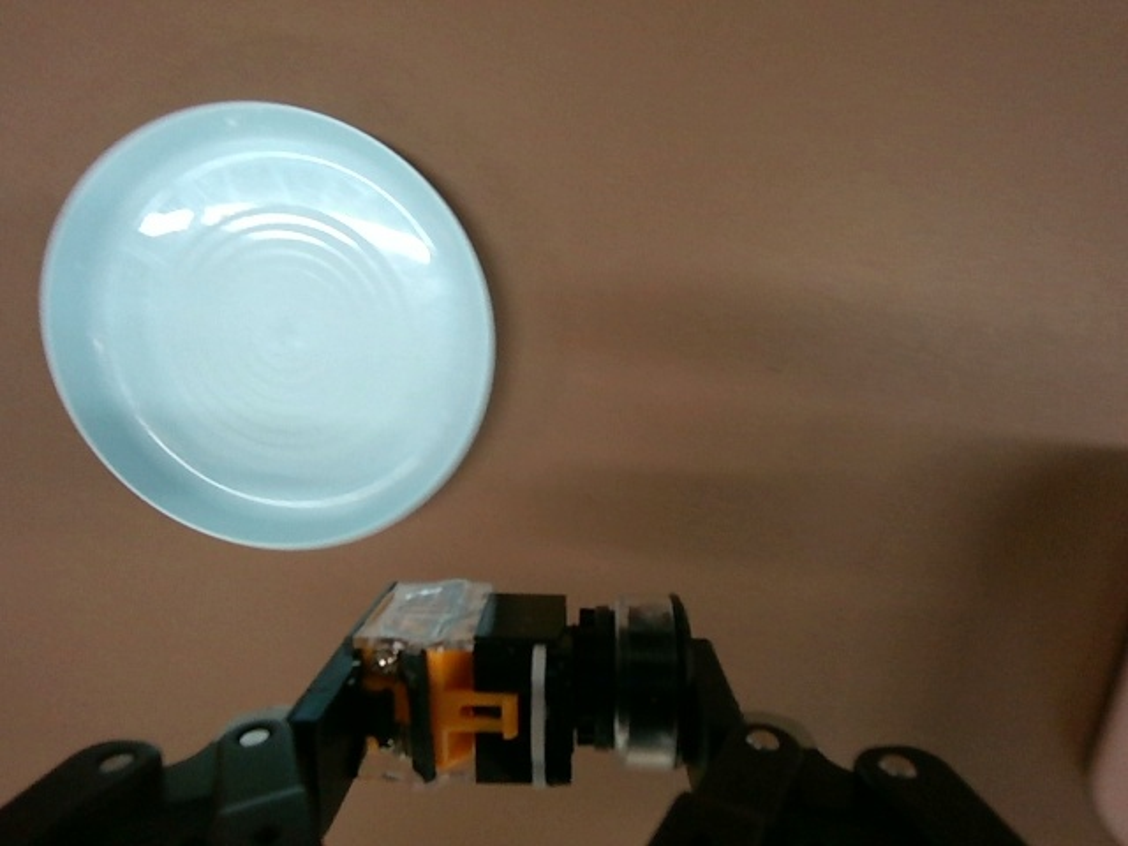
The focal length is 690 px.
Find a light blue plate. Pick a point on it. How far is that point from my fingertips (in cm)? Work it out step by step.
Where the fingertips would meet: pixel (526, 688), depth ≈ 16.4 cm
Light blue plate: pixel (268, 321), depth ≈ 29.6 cm
Ahead = object depth − fingertip depth = 29.6 − 16.4 = 13.2 cm
Right of the fingertips ≈ -12.1 cm
Down from the fingertips ≈ -11.0 cm
Distance = √(ahead² + right² + down²) = √(13.2² + (-12.1)² + (-11.0)²) = 21.0 cm
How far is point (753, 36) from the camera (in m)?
0.281
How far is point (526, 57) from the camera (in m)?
0.281
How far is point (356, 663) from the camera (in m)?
0.140
